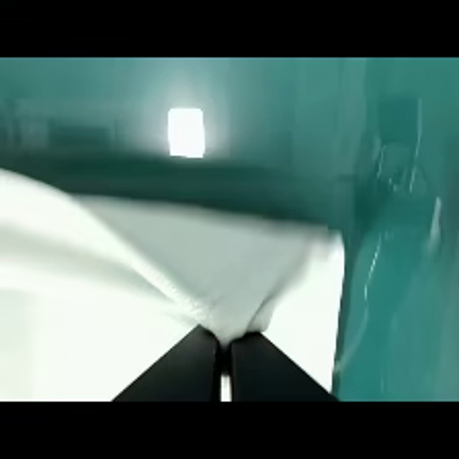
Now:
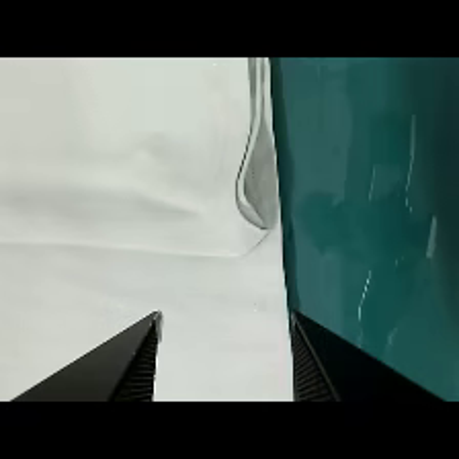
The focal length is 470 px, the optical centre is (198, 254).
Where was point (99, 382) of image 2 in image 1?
on the gripper
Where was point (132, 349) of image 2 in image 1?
on the gripper
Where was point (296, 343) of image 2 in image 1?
on the gripper
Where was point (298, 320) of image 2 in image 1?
on the gripper
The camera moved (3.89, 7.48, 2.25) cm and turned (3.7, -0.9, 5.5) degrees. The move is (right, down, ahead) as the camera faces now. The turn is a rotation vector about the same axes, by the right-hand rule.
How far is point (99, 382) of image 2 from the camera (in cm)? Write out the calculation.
Match in image 1: it moves with the camera, so can't triangulate
Depth by eye ≈ 11.3 cm
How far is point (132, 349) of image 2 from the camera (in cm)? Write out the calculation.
Match in image 1: it moves with the camera, so can't triangulate
Depth by eye ≈ 13.4 cm
